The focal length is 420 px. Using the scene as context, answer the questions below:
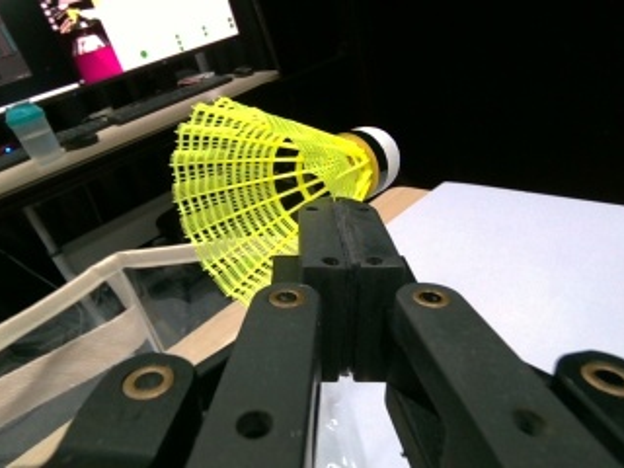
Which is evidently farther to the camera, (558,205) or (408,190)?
(408,190)

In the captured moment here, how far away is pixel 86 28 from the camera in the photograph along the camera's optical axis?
1348mm

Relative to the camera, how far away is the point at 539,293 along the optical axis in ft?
1.361

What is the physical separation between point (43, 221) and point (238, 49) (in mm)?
946

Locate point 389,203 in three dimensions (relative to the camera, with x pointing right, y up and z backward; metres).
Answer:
(0.122, 0.048, -0.673)

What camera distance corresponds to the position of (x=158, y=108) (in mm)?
1357

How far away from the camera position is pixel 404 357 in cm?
7.6

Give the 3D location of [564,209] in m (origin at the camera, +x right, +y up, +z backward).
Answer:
(0.313, 0.030, -0.525)

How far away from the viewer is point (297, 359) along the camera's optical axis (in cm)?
6.0

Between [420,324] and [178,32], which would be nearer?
[420,324]

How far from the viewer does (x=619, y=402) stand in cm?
5.5

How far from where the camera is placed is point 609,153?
0.923 meters

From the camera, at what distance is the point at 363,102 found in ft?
4.596

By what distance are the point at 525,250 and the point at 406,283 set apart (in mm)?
449

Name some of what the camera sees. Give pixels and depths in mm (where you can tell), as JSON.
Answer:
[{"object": "bottle", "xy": [34, 133], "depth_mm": 1077}, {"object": "yellow shuttlecock", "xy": [270, 192]}]

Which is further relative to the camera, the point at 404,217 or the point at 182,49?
the point at 182,49

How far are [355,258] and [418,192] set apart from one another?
2.048 ft

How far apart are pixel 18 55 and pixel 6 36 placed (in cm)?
5.6
